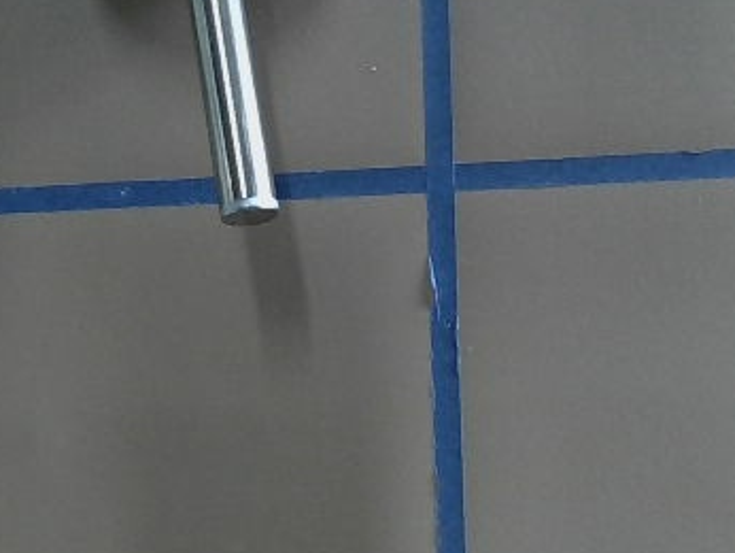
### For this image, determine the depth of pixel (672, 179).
About 348 millimetres

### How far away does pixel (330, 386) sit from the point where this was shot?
About 356 millimetres

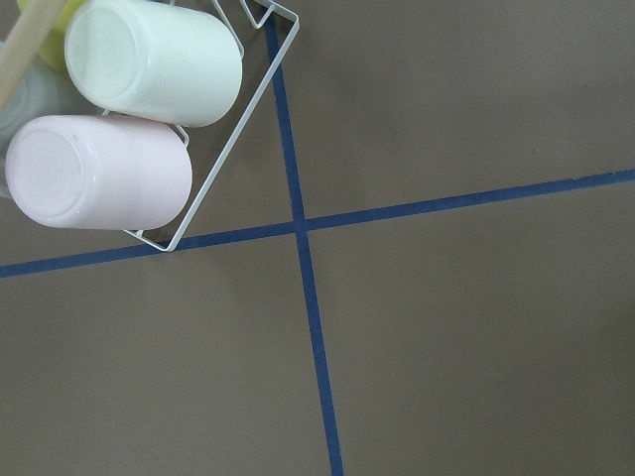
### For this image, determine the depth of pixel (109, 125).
About 253 millimetres

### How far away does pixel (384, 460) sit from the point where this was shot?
About 382 millimetres

